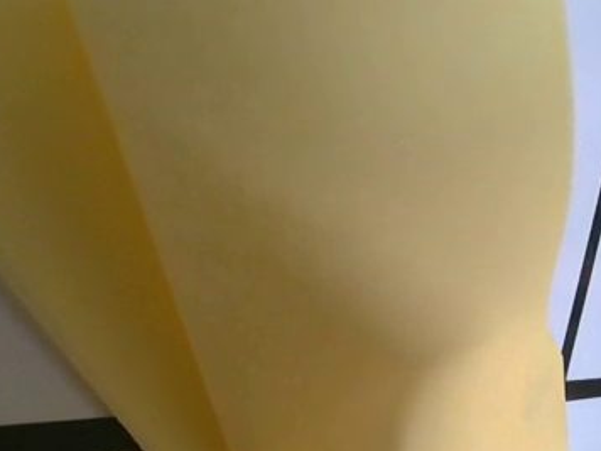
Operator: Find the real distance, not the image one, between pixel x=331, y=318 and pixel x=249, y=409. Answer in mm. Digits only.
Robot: 15
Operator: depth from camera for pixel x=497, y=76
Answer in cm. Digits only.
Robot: 9.0
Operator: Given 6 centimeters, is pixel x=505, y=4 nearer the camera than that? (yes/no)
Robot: No.
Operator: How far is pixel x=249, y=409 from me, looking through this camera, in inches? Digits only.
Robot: 2.9
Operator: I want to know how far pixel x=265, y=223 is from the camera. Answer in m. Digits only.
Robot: 0.074
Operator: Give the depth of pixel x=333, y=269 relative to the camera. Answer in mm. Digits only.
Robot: 80
